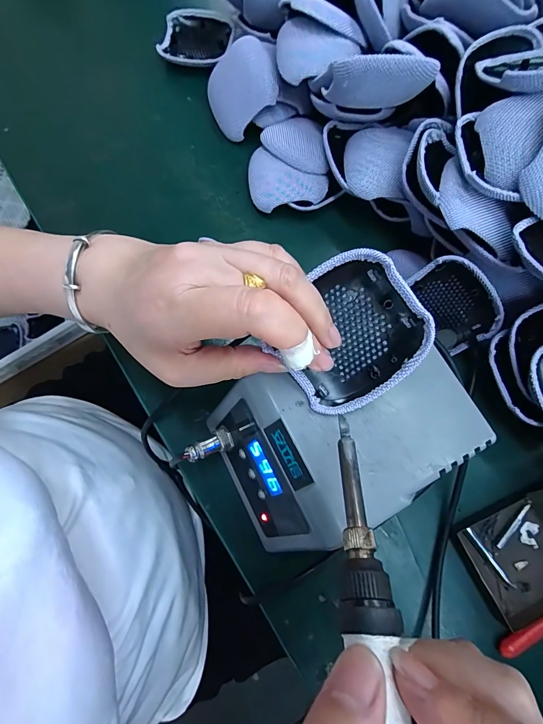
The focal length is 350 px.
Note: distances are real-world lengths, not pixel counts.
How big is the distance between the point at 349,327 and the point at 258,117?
276mm

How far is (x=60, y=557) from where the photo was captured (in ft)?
0.69

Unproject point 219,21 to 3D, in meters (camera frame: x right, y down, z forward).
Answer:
(-0.061, -0.394, 0.406)

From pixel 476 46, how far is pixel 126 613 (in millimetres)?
511

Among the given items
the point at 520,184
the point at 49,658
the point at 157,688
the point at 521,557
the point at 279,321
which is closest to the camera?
the point at 279,321

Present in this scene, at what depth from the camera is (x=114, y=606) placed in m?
0.27

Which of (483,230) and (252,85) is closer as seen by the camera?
(483,230)

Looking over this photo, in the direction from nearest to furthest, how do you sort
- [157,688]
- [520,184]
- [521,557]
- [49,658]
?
[49,658] → [520,184] → [521,557] → [157,688]

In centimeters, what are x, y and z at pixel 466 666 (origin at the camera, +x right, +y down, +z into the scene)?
(6.4, 10.0, 11.5)

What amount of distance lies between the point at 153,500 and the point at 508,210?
0.38 meters

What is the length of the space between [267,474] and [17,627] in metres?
0.15

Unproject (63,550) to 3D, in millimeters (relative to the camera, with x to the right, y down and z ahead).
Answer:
(-128, 116, 217)

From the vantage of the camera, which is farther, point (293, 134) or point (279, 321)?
point (293, 134)

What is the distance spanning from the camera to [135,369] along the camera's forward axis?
1.008ft

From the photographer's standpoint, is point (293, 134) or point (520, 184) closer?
point (520, 184)

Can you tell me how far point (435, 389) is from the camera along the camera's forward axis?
0.22m

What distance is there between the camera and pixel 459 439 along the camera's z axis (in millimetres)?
214

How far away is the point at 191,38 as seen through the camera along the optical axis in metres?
0.41

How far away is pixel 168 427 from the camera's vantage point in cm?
30.1

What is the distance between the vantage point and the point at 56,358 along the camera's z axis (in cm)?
67.5

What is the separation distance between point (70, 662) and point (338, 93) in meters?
0.43

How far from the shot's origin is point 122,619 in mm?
274

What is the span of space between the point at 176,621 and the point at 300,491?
0.23 metres
